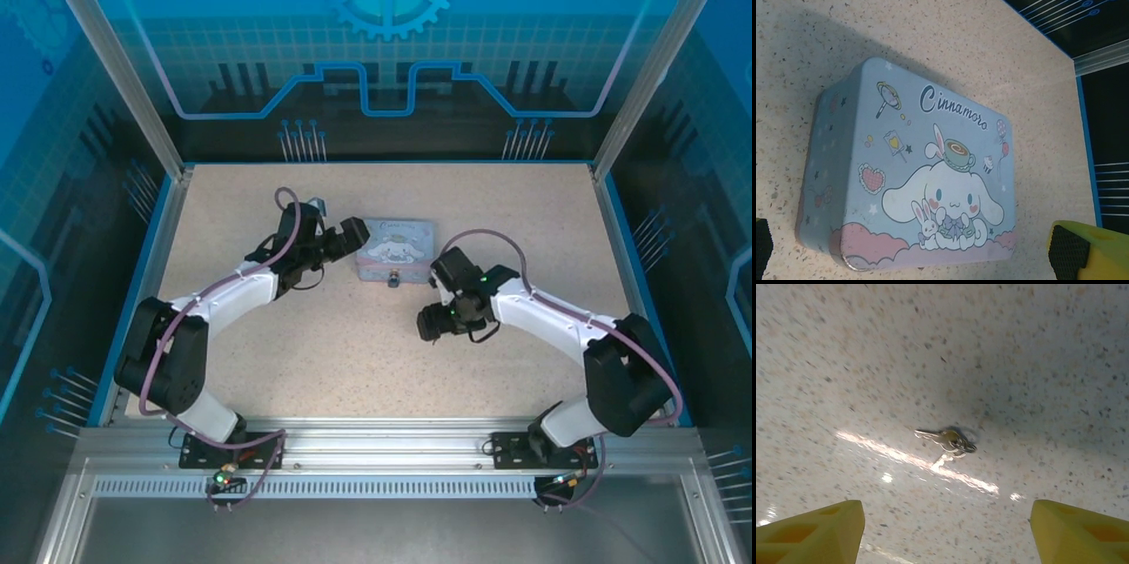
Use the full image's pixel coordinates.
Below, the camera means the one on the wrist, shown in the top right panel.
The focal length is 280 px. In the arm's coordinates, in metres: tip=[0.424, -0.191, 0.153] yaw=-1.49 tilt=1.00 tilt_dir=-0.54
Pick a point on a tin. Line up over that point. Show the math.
Tin: pixel (910, 174)
Where the gripper would land: (772, 221)
Offset right in the image ~ 0.060 m
Offset up in the image ~ 0.031 m
Image right, in the arm's axes = (cos(yaw), sin(yaw)) = (cos(-1.49), sin(-1.49)) = (0.081, -0.997)
Image up, in the arm's axes = (-sin(yaw), cos(yaw)) = (0.997, 0.081)
Move = offset right * image right + offset up * image up = 0.060 * (0.081, -0.997) + 0.031 * (0.997, 0.081) = (0.036, -0.057) m
Goal = tip + move = (0.424, -0.191) + (0.036, -0.057) = (0.460, -0.248) m
Length of the move = sqrt(0.036**2 + (-0.057)**2) = 0.067 m
Lined up already (within 0.02 m)? 0.067 >= 0.02, so no
